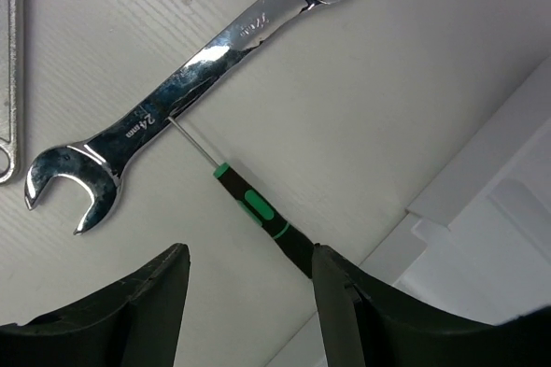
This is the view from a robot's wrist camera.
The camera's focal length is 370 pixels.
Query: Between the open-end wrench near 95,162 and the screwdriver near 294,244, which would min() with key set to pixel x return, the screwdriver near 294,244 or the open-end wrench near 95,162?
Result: the open-end wrench
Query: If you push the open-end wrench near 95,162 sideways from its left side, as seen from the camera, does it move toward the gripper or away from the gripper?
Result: toward the gripper
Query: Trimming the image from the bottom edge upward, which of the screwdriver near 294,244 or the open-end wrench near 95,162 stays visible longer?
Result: the open-end wrench
